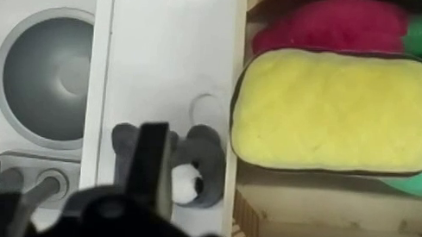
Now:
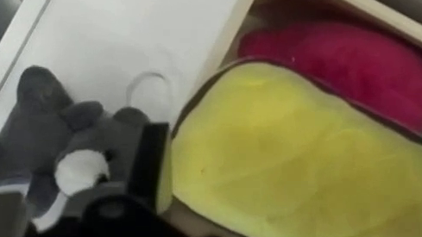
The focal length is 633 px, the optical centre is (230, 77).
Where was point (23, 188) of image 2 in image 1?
hidden
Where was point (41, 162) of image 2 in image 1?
hidden
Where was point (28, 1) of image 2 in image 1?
[92, 82]
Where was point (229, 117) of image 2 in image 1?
[261, 95]
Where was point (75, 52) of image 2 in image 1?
[140, 102]
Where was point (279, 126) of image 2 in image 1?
[295, 86]
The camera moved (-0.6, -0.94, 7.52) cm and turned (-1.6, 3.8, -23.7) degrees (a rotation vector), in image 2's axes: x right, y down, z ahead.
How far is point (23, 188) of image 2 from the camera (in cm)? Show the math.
Match in image 1: hidden, so can't triangulate
Estimated depth ≈ 23.8 cm
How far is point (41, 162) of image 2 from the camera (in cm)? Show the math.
Match in image 1: hidden, so can't triangulate
Estimated depth ≈ 23.4 cm
